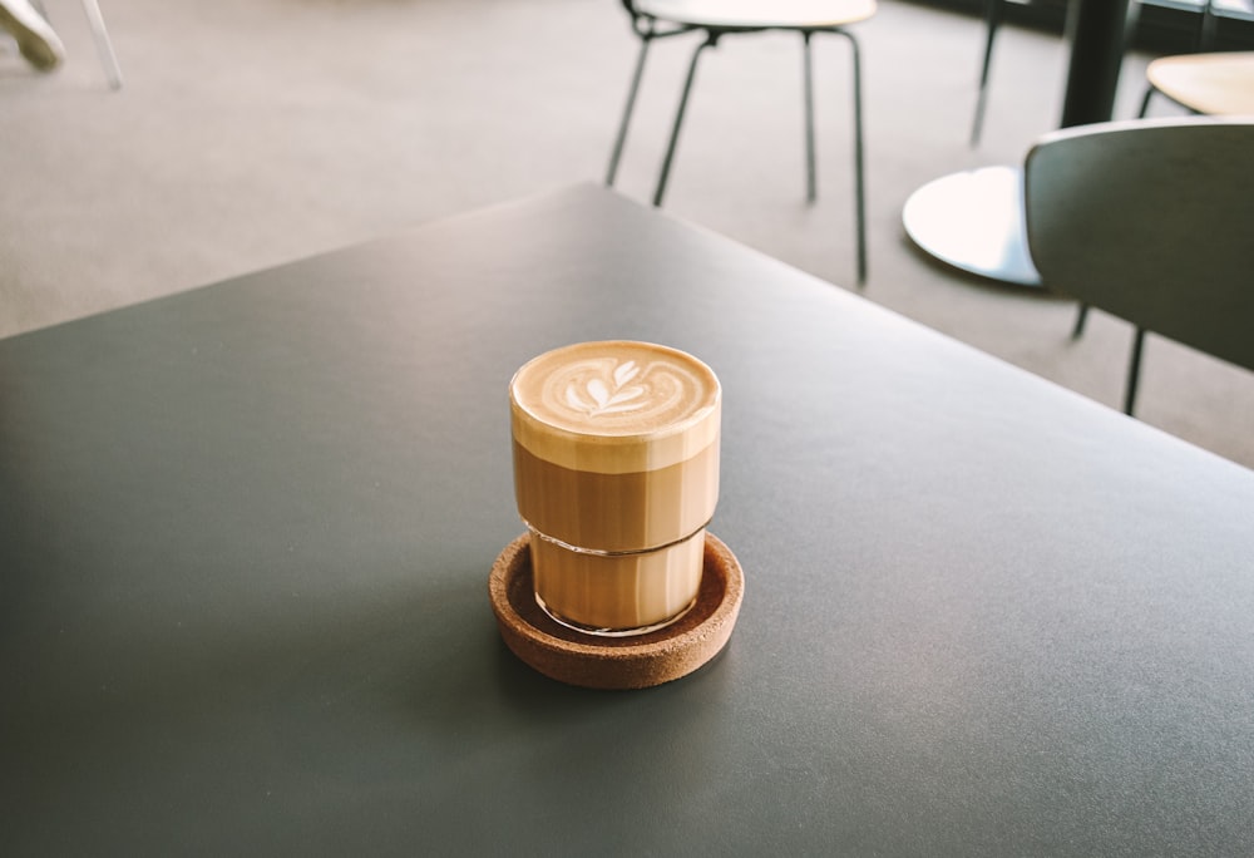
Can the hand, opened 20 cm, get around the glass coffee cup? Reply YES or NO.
YES
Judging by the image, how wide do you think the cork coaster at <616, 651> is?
About 9.7 cm
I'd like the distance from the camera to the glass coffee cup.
About 66.9 cm
